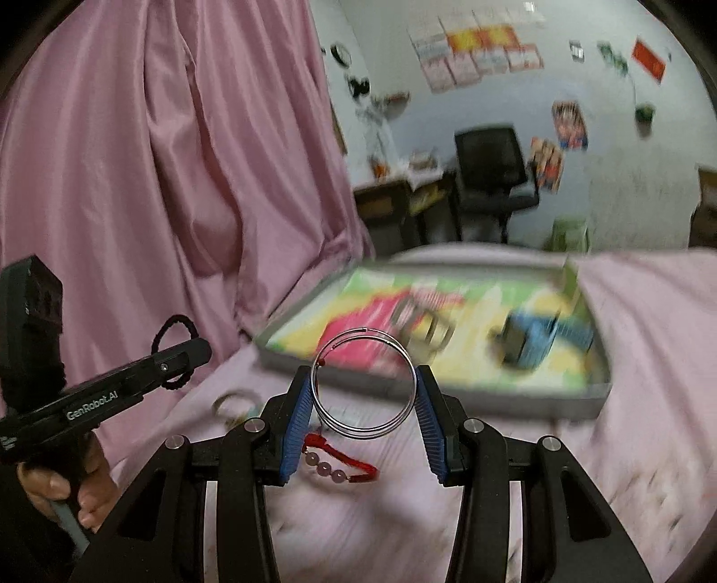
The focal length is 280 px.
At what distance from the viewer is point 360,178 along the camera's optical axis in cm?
145.6

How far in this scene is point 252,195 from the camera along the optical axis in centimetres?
76.2

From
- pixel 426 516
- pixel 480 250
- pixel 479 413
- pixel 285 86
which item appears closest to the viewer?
pixel 426 516

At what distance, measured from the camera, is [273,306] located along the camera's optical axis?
77.0 centimetres

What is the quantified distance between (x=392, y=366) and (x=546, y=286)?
0.249m

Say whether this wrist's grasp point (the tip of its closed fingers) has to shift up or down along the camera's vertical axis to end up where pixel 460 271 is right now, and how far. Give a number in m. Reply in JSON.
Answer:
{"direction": "up", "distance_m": 0.081}

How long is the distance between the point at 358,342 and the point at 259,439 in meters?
0.234

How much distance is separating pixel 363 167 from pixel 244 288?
3.863ft

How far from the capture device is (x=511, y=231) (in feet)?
5.871

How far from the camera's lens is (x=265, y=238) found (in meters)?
0.786

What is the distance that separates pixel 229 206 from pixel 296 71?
70.3 cm

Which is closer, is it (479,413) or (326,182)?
(479,413)

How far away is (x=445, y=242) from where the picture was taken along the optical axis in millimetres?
2089

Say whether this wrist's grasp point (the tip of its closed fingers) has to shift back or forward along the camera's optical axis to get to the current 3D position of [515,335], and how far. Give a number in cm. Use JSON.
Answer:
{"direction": "forward", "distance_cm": 8.0}

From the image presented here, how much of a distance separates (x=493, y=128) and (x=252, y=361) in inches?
76.67

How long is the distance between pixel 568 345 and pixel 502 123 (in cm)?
199.4

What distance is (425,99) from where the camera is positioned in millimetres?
1622

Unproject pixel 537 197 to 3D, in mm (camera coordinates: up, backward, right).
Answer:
(585, -1218, 989)

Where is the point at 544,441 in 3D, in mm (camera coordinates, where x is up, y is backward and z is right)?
(-44, -63, 57)

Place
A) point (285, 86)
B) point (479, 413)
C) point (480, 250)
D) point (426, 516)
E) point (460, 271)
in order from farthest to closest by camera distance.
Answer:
point (285, 86) → point (480, 250) → point (460, 271) → point (479, 413) → point (426, 516)

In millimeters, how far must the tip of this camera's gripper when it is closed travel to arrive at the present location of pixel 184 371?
116

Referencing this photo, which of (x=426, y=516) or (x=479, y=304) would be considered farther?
(x=479, y=304)

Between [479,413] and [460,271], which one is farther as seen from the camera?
[460,271]

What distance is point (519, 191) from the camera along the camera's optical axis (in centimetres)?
155.7

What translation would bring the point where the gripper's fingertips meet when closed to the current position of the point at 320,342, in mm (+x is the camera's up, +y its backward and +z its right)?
(-11, -190, -48)

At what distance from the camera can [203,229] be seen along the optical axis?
0.503 metres

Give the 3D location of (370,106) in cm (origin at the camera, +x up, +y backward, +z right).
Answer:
(140.7, -161.2, 7.6)
